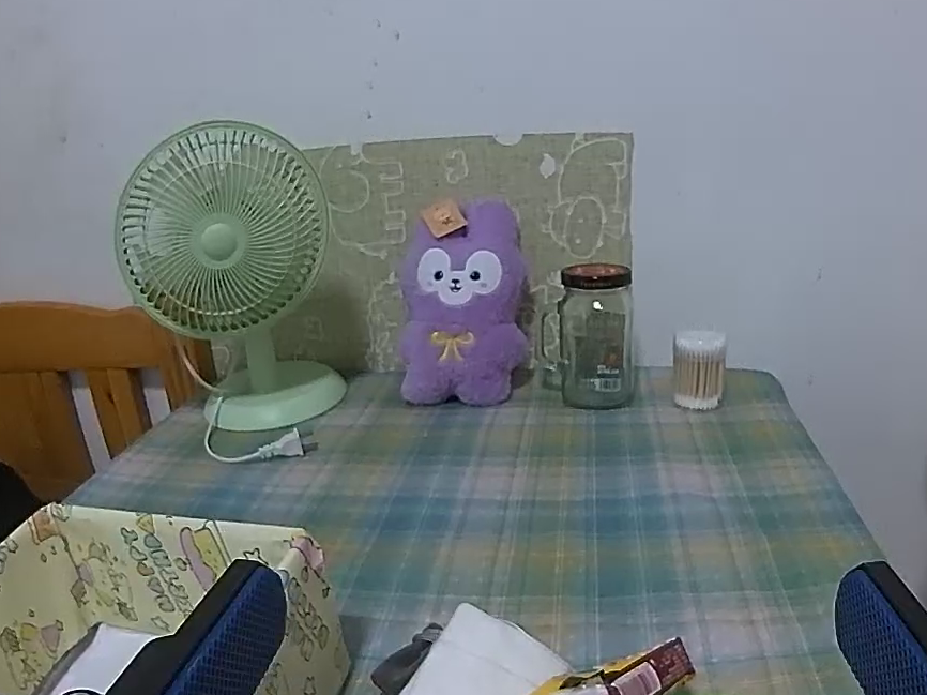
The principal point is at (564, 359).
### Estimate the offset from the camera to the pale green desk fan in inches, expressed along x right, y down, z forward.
-12.3, -6.2, 21.4

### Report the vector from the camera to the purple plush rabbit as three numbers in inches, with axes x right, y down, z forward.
-4.0, -1.4, 26.7

